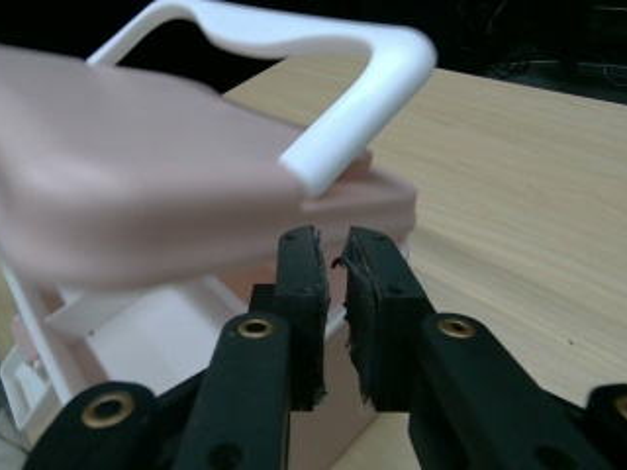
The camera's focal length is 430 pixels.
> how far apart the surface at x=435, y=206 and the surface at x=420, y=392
approximately 338 mm
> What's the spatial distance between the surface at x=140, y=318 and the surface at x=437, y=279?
approximately 221 mm
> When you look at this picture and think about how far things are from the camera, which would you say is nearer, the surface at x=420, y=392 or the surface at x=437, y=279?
the surface at x=420, y=392
